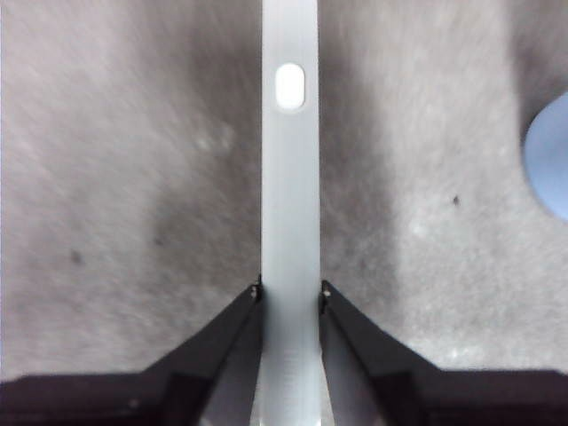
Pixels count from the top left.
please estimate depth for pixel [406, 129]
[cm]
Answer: 16.7 centimeters
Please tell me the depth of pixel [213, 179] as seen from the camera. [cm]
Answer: 15.7 centimeters
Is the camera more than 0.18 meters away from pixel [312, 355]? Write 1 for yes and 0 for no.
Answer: 0
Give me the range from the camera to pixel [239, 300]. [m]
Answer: 0.114 meters
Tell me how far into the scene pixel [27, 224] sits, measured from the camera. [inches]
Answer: 5.9 inches
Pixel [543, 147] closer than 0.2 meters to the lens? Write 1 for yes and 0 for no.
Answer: 1
